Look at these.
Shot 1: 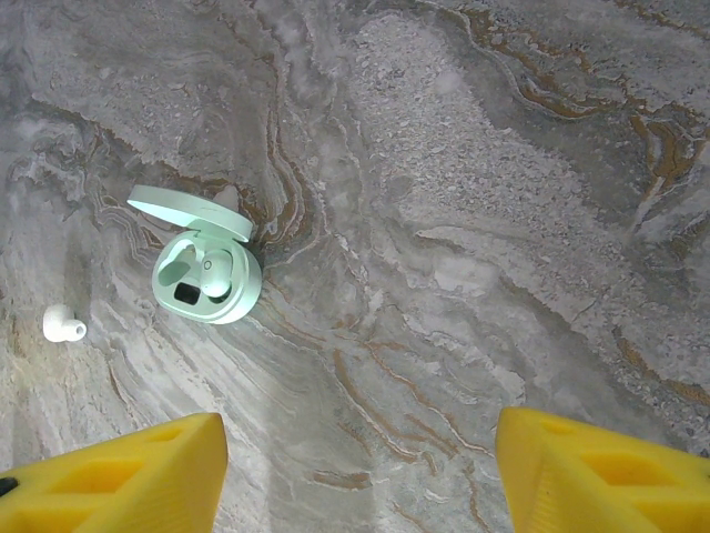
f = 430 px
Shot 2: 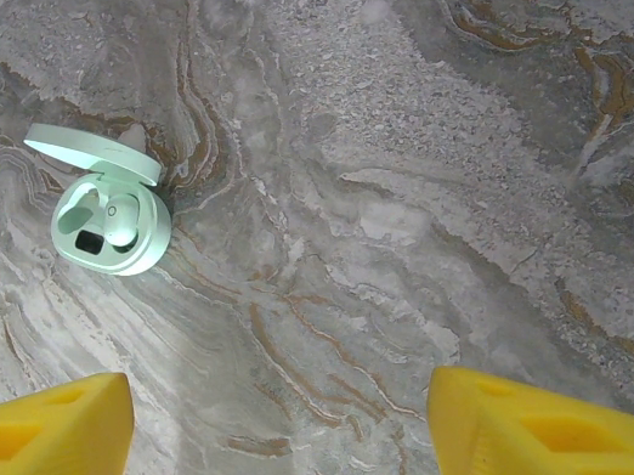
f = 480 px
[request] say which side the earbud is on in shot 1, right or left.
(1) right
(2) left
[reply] 2
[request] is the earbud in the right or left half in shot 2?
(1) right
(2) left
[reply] 2
